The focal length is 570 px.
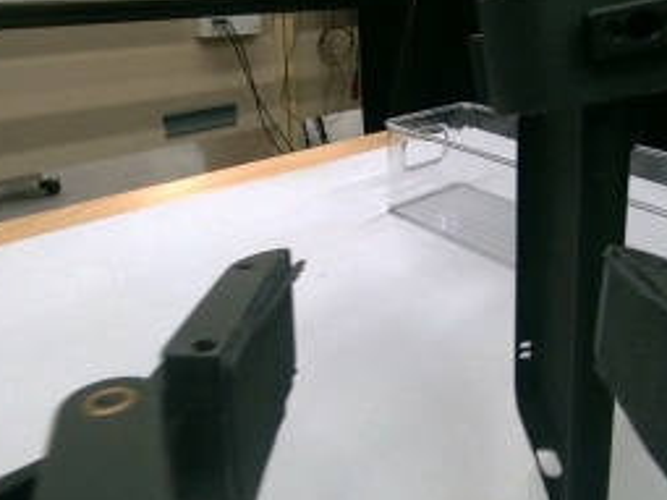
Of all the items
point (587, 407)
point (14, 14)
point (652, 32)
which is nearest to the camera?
point (652, 32)

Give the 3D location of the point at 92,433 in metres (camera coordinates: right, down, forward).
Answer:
(-0.026, 0.020, 0.064)

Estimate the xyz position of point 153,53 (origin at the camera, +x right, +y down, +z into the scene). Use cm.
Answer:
(-44.4, -48.8, 146.6)

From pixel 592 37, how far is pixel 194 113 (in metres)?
1.590

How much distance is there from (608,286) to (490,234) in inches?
11.80

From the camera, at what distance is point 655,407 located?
0.256 ft

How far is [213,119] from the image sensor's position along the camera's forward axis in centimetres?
163.1

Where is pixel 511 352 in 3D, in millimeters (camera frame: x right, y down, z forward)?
(95, 55, 295)

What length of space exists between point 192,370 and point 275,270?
0.092 ft

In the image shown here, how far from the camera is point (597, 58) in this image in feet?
0.310

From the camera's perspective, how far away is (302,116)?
70.88 inches

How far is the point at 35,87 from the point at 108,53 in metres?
0.179

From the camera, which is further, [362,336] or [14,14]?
[14,14]

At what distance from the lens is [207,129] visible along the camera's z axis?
5.358 feet

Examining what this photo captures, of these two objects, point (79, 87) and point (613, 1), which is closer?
point (613, 1)

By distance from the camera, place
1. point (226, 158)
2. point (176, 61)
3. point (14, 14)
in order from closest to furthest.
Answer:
1. point (14, 14)
2. point (176, 61)
3. point (226, 158)

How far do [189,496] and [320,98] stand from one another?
71.46 inches

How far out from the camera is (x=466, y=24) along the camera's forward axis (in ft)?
4.533

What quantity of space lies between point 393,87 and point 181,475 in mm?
1566

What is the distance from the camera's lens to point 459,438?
244 millimetres

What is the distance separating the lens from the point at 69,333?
326mm

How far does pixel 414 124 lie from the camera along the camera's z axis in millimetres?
434

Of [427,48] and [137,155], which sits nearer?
[427,48]
